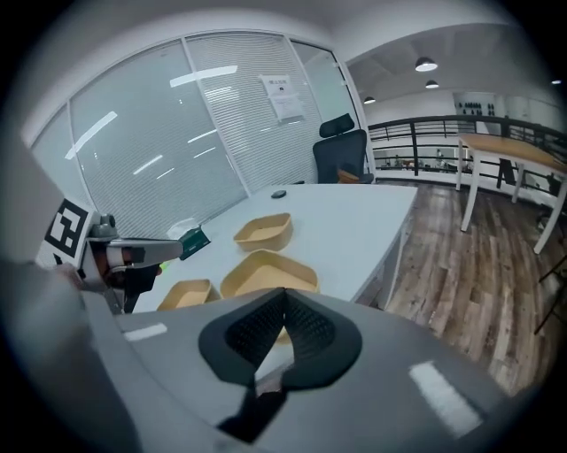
In camera coordinates, pixel x=283, y=178 has a depth of 46.4 in.
Measured from the camera, pixel x=368, y=277 is 6.9 in away.
The 3D distance between pixel x=283, y=178 and pixel x=322, y=284 comes to 43.6 in.
Of pixel x=262, y=270 and pixel x=213, y=234, the lower depth value goes to pixel x=262, y=270.
